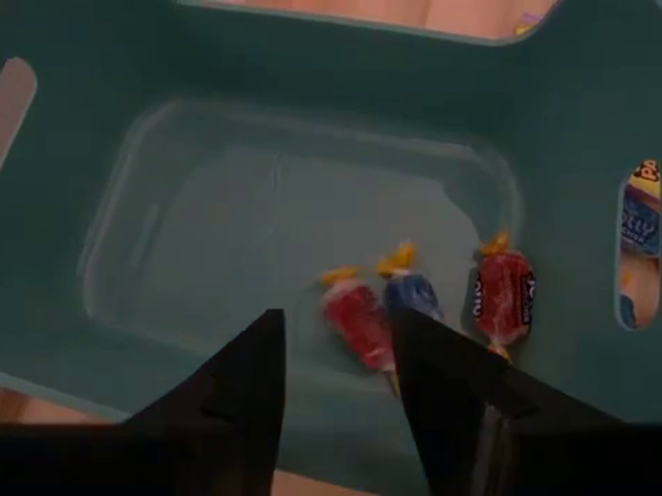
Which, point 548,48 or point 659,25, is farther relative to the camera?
point 548,48

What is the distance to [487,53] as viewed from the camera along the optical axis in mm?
158

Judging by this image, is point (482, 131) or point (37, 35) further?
point (482, 131)

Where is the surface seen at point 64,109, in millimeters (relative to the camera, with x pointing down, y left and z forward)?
(-53, 101, 161)

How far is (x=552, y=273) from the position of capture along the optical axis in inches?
6.35

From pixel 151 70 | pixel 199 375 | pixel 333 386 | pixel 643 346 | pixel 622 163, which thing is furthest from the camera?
pixel 151 70

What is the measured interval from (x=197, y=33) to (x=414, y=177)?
0.106m

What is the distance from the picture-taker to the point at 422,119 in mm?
192

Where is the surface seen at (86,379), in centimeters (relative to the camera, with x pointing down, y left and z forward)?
(3.4, 6.4, 11.0)

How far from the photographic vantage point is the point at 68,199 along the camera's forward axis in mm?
170

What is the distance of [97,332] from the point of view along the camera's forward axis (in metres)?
0.167

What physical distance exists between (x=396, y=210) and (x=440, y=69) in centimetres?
5.6

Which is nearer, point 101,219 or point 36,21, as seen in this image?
point 36,21

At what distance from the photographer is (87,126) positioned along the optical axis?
173 millimetres

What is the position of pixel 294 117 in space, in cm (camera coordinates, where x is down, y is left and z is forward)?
(-5.9, 1.7, 20.0)

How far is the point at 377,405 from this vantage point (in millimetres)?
163

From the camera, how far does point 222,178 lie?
7.62 inches

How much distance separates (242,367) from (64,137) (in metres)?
0.141

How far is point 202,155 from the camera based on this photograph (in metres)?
0.197

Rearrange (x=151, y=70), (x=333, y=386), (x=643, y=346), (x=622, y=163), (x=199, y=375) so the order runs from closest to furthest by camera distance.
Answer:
(x=199, y=375) → (x=643, y=346) → (x=622, y=163) → (x=333, y=386) → (x=151, y=70)

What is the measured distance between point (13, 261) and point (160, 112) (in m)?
0.093

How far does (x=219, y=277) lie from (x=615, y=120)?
0.146 m

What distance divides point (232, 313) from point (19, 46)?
4.71 inches
